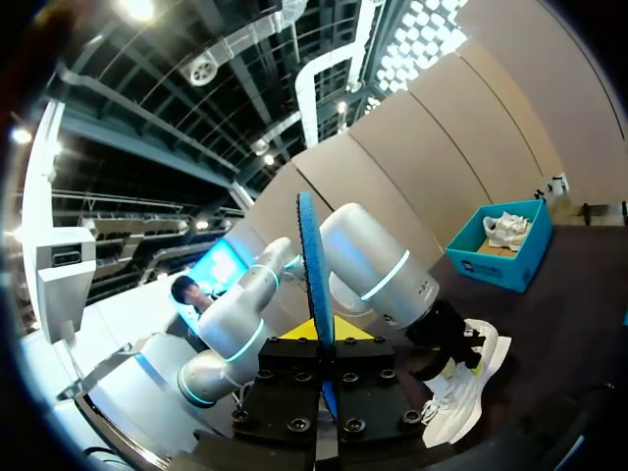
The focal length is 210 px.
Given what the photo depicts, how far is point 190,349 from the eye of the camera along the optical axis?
209.5cm

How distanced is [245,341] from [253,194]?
716.7cm

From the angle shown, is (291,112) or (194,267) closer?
(194,267)

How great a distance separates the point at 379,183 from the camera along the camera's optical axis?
1.880 m

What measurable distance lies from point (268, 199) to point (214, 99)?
3.616 m

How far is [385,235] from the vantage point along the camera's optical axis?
0.270 m

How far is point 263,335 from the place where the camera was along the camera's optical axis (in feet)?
1.189

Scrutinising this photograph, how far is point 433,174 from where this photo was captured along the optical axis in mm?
1772

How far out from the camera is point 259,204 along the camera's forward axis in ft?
6.240

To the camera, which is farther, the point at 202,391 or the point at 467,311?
the point at 467,311

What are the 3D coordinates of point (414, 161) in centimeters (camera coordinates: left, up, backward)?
(-85.1, 78.6, -179.0)

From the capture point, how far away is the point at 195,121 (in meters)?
3.381

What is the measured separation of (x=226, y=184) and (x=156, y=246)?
2.852 meters

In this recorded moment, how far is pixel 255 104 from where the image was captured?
3.930m

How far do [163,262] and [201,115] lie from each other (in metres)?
4.298

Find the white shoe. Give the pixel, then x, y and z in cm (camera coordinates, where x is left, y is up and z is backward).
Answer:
(461,393), at (-23.7, -26.9, -23.0)

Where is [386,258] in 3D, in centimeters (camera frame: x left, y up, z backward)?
(-7.4, -2.2, -25.5)

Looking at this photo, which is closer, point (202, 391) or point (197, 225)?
point (202, 391)

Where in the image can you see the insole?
(312,259)
